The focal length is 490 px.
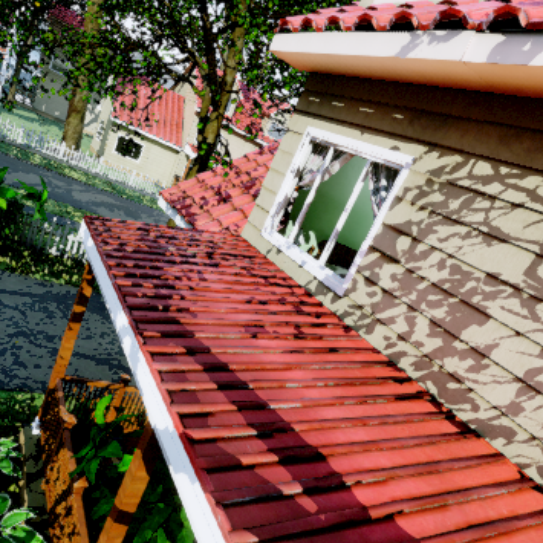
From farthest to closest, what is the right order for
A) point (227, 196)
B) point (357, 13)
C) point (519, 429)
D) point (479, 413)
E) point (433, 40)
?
point (227, 196) > point (357, 13) > point (433, 40) > point (479, 413) > point (519, 429)

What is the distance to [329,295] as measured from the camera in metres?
5.04

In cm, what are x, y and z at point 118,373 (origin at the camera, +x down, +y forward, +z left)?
(211, 970, 313)

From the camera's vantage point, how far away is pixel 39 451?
6155 mm

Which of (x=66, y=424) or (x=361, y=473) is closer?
(x=361, y=473)

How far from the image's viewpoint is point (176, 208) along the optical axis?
34.2 ft

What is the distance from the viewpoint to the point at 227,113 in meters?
38.7

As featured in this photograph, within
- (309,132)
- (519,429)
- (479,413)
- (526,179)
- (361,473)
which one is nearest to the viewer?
(361,473)

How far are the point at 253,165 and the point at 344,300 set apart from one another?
714 centimetres

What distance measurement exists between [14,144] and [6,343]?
79.4 feet

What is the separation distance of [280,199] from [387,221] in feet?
6.58

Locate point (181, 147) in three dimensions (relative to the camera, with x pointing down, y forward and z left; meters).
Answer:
(-8.88, 38.47, 6.77)

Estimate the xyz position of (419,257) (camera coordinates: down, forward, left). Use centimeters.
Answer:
(-9, 422, -124)

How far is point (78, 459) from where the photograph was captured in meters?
6.33

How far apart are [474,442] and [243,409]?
1590mm

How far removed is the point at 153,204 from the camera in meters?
32.1

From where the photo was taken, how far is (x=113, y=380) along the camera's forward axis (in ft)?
30.9

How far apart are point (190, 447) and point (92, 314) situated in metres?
10.3

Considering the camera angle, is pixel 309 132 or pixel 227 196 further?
pixel 227 196

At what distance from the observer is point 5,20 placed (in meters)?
10.8

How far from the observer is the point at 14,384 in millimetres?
7962

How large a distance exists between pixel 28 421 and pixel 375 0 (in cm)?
723

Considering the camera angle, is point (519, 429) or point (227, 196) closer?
point (519, 429)
